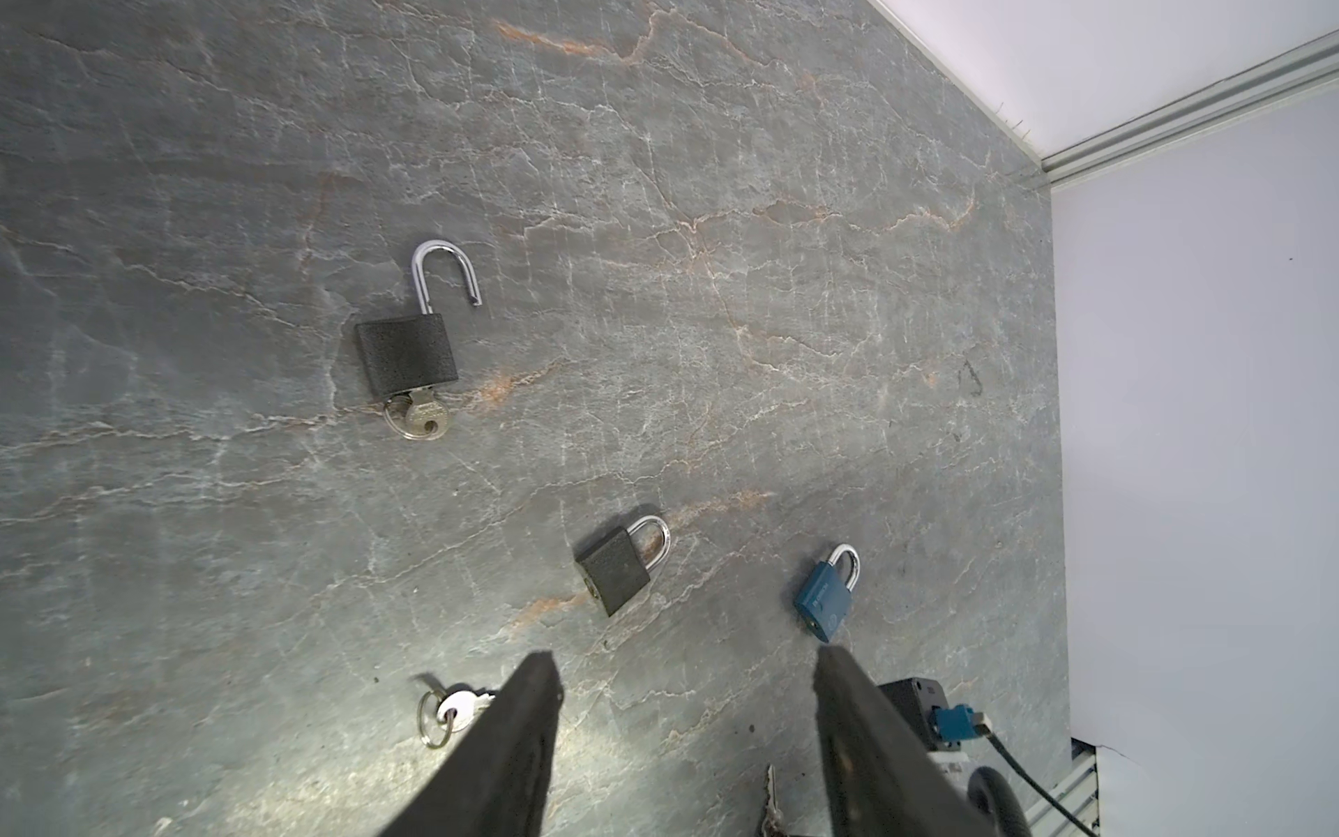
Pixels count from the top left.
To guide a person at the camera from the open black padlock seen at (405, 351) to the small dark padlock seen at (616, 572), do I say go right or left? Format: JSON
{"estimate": "right"}

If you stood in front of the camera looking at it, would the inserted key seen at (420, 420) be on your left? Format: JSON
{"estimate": "no"}

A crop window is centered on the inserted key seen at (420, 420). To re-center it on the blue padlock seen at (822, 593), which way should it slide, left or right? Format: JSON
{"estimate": "right"}

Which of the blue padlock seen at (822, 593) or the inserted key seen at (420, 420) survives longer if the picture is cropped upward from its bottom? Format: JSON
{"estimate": "the inserted key"}

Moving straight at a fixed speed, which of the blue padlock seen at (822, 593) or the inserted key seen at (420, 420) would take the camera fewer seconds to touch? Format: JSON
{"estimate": "the inserted key"}

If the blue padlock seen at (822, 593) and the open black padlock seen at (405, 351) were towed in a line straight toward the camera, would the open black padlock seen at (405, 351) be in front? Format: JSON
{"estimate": "yes"}

